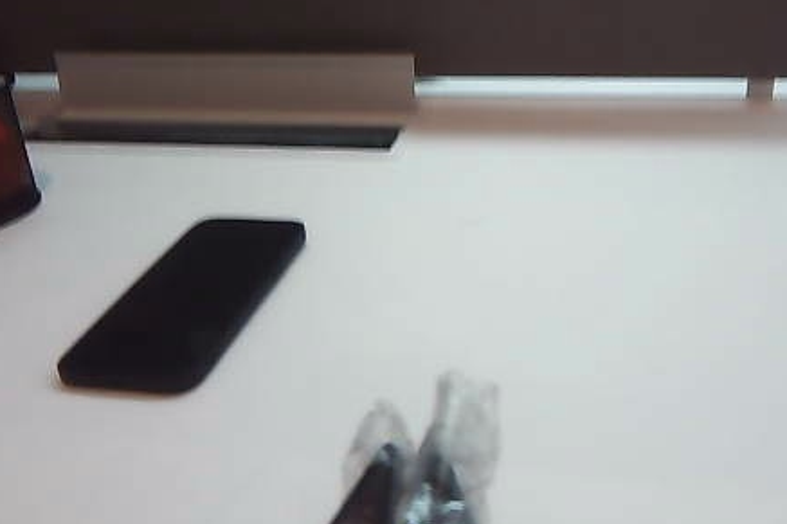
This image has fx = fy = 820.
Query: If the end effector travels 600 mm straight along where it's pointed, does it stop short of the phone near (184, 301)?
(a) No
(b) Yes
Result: (a)
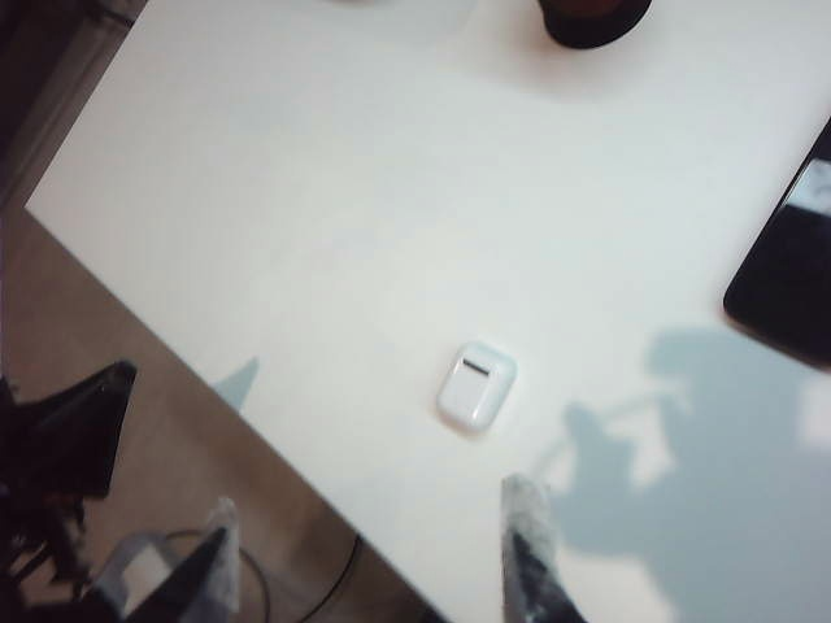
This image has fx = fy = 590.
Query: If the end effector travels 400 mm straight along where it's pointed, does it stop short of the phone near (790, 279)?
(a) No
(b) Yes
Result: (a)
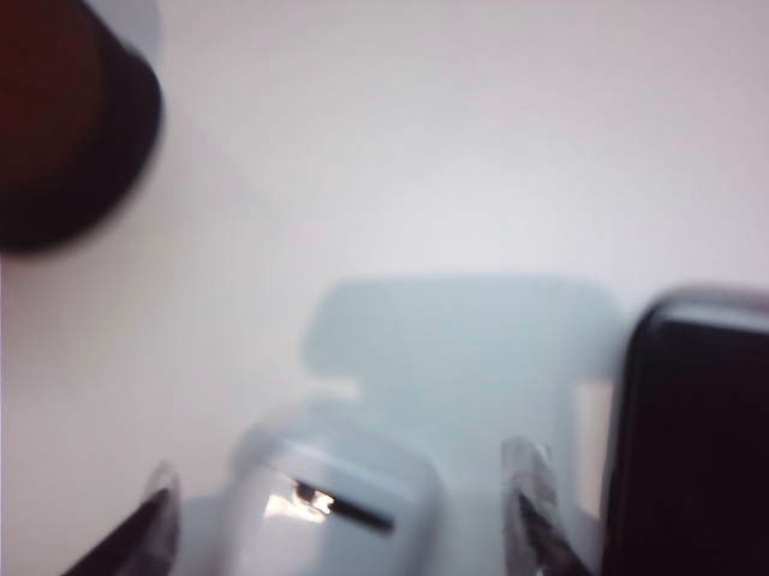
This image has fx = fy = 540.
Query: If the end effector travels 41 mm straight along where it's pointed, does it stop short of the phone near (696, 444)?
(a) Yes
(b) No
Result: (b)
